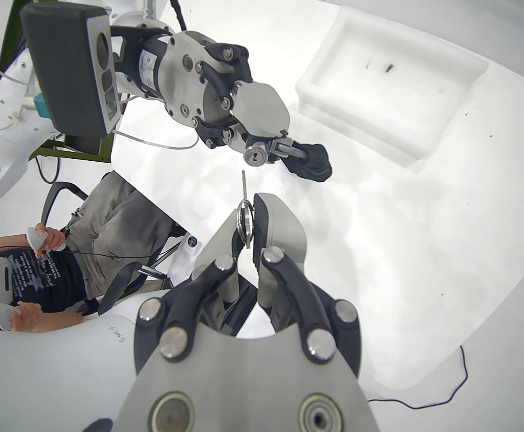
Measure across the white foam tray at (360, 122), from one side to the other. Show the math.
Physical span ≈ 20.1 cm
Edges: (357, 141), (416, 29)
Span in pixels = √((416 - 357)² + (141 - 29)²) = 127 px
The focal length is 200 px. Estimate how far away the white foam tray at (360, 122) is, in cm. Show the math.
Distance from the camera = focal length · physical span / span in pixels = 200 · 20.1 / 127 = 31.7 cm
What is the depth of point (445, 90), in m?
0.295
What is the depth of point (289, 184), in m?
0.422
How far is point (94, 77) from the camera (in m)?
0.100
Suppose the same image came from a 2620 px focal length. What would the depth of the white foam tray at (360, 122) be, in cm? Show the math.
Distance from the camera = focal length · physical span / span in pixels = 2620 · 20.1 / 127 = 414.7 cm
